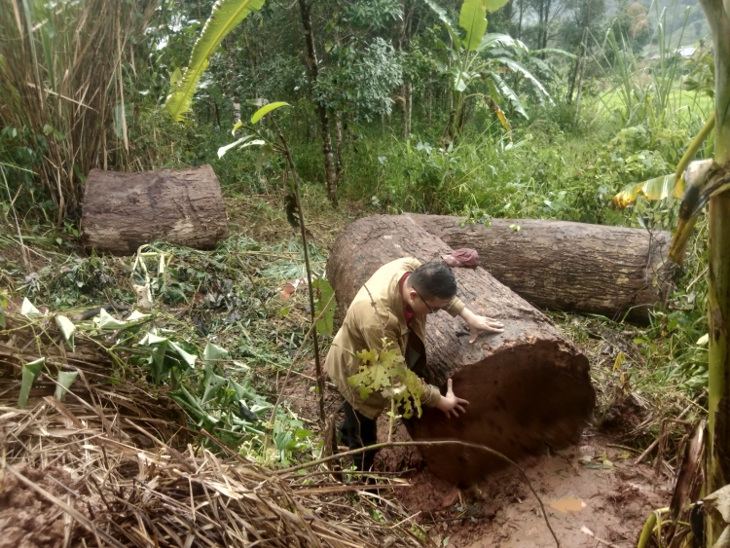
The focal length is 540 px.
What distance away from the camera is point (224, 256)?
17.2ft

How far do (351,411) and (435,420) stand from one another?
469 mm

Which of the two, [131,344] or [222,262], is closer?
[131,344]

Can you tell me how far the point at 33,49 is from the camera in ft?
15.2

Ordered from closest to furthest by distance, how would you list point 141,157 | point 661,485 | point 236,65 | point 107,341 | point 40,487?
point 40,487
point 107,341
point 661,485
point 141,157
point 236,65

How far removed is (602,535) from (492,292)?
4.53 ft

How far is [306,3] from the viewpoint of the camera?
242 inches

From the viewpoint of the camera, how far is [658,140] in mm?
5828

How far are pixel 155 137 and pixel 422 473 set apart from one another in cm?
483

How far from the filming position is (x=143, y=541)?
979 millimetres

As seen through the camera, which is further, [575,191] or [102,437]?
[575,191]

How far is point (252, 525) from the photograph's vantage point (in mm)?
1061

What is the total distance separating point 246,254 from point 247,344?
57.7 inches

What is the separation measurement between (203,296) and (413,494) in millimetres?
2609

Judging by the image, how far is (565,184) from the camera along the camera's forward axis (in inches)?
244

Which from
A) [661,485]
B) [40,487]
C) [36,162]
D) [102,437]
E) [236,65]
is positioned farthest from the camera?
[236,65]

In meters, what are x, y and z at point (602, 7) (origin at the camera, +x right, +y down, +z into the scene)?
(4.34, -4.87, 9.79)

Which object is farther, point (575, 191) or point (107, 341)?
point (575, 191)

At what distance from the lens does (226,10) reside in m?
2.33

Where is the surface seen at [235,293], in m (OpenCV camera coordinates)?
(-1.15, 0.17, 4.75)

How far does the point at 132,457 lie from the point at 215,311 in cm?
342

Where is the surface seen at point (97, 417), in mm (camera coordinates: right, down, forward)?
(-809, 433, 1624)

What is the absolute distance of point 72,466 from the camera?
1.19 m
